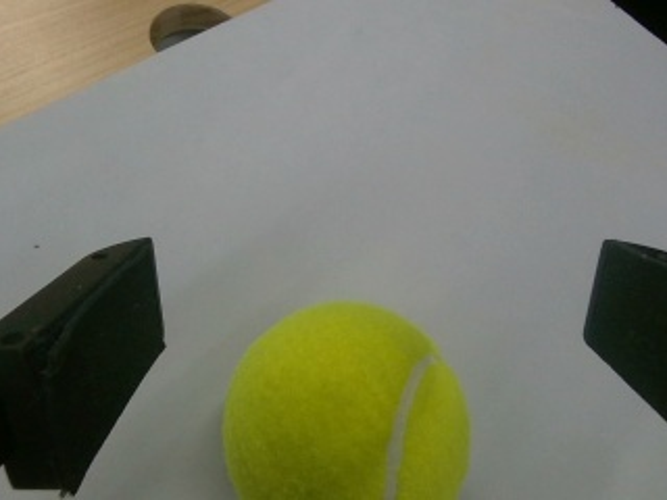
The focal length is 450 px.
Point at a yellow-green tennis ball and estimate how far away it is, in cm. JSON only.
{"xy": [349, 419], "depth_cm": 9.6}
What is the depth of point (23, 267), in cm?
15.7
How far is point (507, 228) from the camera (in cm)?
20.8
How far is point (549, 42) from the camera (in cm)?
27.0
